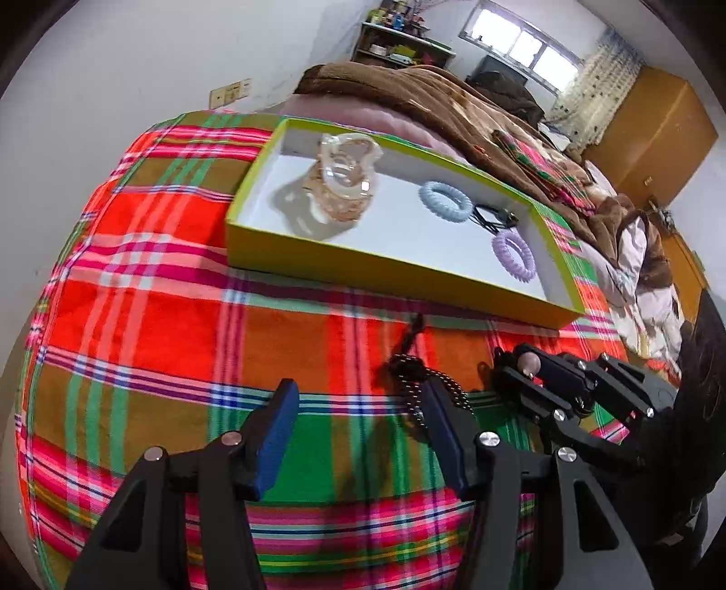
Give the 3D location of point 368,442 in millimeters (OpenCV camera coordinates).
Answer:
(5, 61, 122)

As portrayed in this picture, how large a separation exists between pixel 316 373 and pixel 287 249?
62 millimetres

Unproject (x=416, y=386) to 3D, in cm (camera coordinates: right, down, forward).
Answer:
(3.1, 3.9, 14.4)

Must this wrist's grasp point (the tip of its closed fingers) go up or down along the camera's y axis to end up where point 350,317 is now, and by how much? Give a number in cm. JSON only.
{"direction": "up", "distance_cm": 3.2}

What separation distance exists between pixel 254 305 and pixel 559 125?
111.70 inches

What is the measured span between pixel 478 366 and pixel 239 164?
0.765ft

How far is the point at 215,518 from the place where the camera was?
0.043m

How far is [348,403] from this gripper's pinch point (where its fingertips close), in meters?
0.010

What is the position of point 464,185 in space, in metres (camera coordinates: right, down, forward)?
(0.109, -0.131, 0.250)

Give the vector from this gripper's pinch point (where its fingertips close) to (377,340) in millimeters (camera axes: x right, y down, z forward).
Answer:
(11, -20, 20)

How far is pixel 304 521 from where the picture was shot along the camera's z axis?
96mm

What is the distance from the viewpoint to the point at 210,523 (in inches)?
1.66

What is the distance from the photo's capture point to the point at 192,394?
0.107 metres

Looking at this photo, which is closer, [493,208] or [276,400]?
[276,400]

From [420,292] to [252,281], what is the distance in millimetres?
96

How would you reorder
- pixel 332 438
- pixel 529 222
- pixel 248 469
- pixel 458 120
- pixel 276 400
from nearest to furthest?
pixel 248 469
pixel 276 400
pixel 332 438
pixel 529 222
pixel 458 120

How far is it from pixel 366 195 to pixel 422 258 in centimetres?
6.1

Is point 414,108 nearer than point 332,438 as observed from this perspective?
No

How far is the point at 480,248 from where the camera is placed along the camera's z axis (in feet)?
0.732

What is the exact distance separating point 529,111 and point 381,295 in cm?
249.5

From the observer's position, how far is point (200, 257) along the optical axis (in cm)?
13.8

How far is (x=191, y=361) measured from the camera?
0.113 m

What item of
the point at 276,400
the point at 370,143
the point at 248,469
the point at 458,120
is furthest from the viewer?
the point at 458,120

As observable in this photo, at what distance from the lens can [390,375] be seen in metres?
0.143

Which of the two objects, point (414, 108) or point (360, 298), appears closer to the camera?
point (360, 298)

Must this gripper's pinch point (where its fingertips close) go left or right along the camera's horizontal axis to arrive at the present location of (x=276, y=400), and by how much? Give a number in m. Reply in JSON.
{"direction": "left", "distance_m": 0.030}

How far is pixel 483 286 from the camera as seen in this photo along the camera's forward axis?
0.154m
